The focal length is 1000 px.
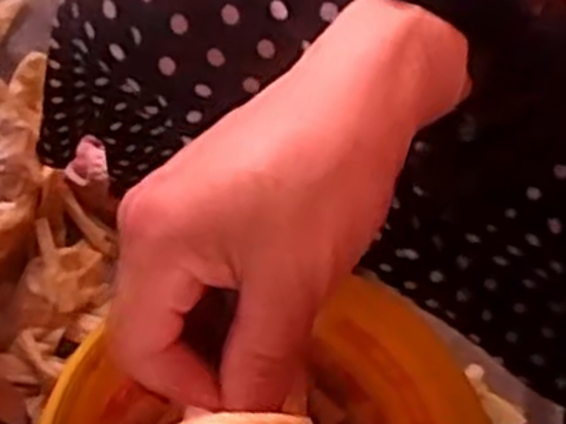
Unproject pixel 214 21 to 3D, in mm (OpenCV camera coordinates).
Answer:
(-27, -74, 388)

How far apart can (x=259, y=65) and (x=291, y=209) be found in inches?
5.19

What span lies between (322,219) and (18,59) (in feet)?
2.13

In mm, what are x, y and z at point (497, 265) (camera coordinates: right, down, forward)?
(100, 25, 486)

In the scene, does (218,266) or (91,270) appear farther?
(91,270)

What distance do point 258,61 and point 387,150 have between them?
0.12 meters

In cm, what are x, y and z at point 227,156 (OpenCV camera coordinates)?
(-1.6, -1.6, 28.4)

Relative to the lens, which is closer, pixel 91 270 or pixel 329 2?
pixel 329 2

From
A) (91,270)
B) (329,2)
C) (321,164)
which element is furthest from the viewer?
(91,270)

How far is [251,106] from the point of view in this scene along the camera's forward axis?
0.30 meters

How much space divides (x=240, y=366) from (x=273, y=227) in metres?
0.04

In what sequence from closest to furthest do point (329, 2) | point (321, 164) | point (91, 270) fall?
point (321, 164)
point (329, 2)
point (91, 270)

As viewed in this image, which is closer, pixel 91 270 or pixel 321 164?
pixel 321 164

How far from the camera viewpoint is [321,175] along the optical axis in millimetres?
281

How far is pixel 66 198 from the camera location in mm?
800

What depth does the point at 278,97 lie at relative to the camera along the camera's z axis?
300mm

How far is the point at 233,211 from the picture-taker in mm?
275

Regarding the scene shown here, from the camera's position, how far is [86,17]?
411 mm

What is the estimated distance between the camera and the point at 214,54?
0.40m

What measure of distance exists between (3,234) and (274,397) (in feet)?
1.64

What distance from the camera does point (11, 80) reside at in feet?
2.71

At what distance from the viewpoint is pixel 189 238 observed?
10.91 inches

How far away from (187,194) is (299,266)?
3.6cm
